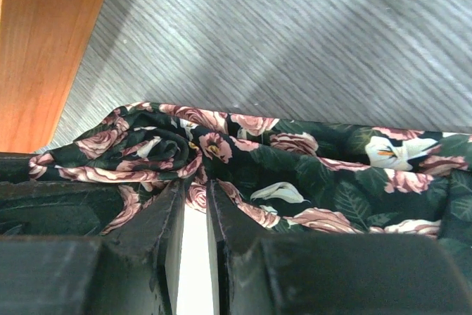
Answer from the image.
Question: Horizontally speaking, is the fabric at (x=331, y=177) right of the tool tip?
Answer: Yes.

